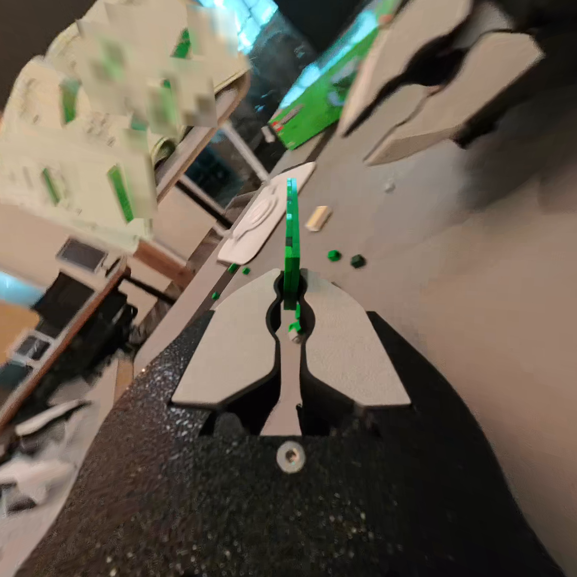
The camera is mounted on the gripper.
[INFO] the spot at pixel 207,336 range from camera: 84 millimeters
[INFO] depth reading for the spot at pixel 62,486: 321 millimeters
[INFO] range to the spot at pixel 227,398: 64 millimeters
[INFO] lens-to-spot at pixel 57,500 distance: 308 millimeters
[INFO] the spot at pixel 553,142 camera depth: 162 millimeters
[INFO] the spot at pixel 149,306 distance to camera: 3583 millimeters
